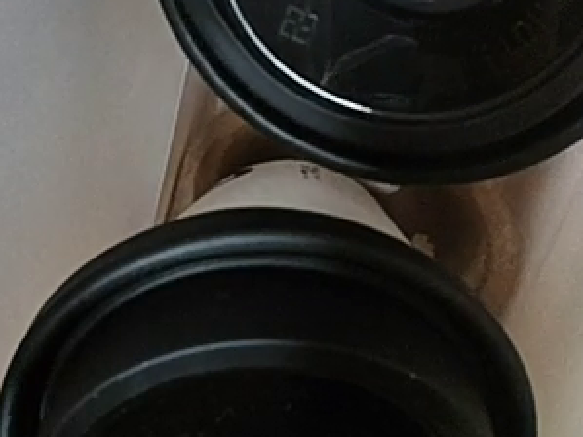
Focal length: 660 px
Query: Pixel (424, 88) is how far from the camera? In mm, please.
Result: About 106mm
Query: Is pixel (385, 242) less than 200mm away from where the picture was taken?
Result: Yes
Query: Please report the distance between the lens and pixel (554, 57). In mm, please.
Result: About 100mm
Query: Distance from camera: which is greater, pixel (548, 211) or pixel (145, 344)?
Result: Pixel (548, 211)
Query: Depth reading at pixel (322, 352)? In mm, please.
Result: About 76mm
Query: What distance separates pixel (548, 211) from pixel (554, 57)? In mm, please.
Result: About 116mm
